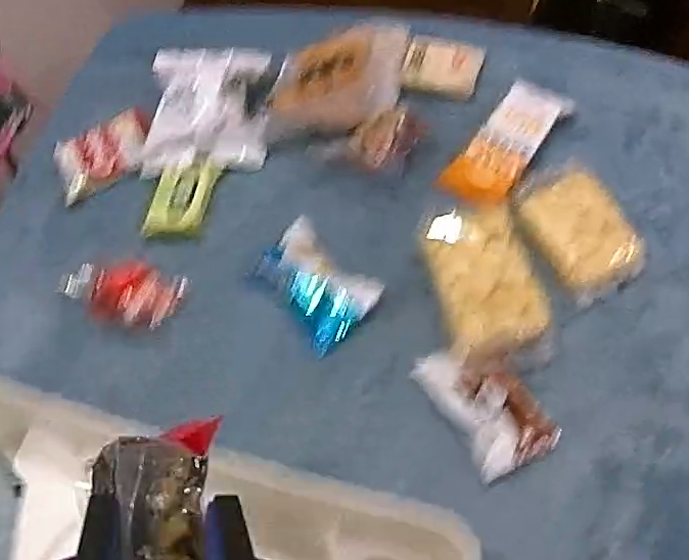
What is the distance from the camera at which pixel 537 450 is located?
334 mm

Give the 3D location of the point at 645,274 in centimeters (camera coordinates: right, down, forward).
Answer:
(20.7, -0.9, 39.1)

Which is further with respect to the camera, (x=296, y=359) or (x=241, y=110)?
(x=241, y=110)

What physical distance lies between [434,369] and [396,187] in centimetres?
14.0

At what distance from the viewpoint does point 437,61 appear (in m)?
0.488

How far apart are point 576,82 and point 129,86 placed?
39.0 centimetres

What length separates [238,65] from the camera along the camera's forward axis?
0.474 metres

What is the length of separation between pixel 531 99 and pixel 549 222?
118 millimetres

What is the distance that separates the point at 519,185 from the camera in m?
0.420

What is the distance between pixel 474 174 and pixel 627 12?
0.838 meters

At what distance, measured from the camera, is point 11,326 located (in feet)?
1.354

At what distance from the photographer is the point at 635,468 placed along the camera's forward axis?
329 mm

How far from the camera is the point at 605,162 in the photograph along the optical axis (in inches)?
17.24

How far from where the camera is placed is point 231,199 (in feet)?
1.475

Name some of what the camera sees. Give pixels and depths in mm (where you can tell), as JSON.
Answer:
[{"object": "table", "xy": [672, 465], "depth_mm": 327}, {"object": "white tray", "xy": [365, 547]}, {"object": "blue packet", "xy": [319, 286], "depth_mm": 385}, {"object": "red candy", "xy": [130, 291], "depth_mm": 386}]

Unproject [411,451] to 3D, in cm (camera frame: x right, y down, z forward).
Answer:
(4.1, 9.5, 34.7)

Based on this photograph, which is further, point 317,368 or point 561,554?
point 317,368

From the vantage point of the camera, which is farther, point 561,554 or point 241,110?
point 241,110
